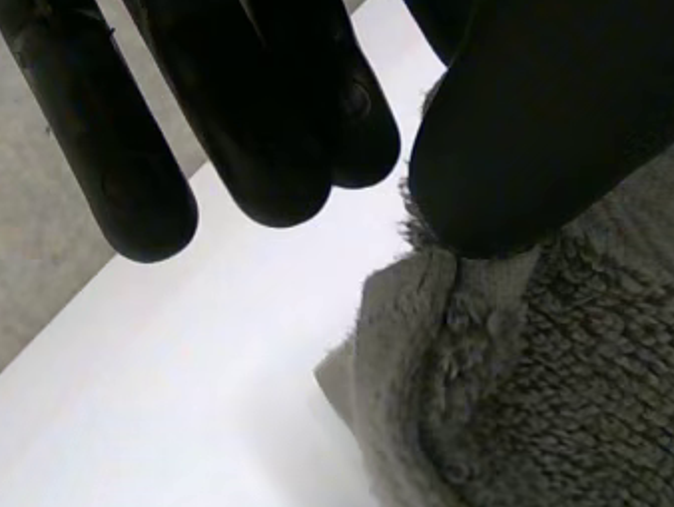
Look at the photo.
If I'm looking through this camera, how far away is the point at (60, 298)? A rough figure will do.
605 millimetres
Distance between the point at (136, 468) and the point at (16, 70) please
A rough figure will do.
333 millimetres
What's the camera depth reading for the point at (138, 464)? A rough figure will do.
362 millimetres
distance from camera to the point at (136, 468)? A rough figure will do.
361 millimetres
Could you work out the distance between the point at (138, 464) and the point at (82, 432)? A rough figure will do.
76 millimetres
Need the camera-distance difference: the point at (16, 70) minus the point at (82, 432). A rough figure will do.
139 millimetres
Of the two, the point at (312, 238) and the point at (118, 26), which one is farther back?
The point at (118, 26)
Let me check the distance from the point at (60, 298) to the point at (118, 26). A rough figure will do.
209 millimetres
